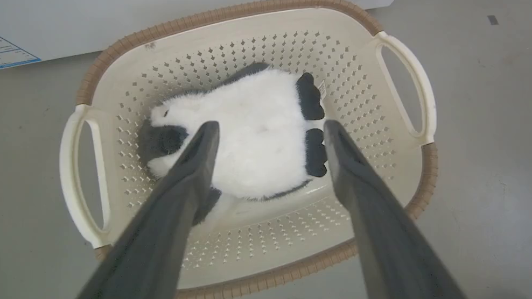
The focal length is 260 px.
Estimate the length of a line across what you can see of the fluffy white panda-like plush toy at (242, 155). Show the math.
True size ≈ 13.8 cm
Edges: (214, 87), (261, 201)
Apparent size = sqrt((261 - 214)^2 + (201 - 87)^2) = 123 px
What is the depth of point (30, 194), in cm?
35.3
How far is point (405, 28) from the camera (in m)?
0.458
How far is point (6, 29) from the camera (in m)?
0.300
